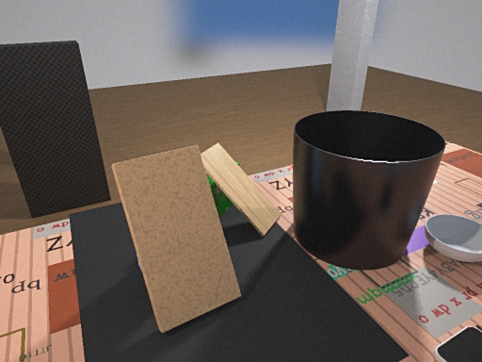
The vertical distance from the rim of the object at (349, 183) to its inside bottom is 16.3cm.
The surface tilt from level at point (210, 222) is 58°.
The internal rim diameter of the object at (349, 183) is 18.9cm.
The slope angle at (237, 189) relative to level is 41°.
